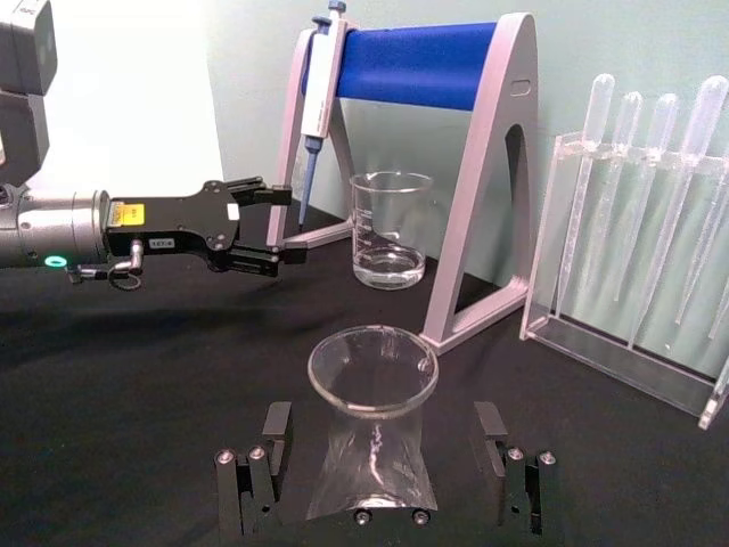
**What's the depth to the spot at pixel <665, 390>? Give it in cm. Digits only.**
35.3

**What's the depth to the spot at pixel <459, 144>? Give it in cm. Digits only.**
51.5

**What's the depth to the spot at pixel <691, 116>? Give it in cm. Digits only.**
28.9

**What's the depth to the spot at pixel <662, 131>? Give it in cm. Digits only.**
30.8

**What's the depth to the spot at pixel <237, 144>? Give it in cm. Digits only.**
97.2

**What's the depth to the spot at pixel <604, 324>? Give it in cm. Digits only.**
43.0

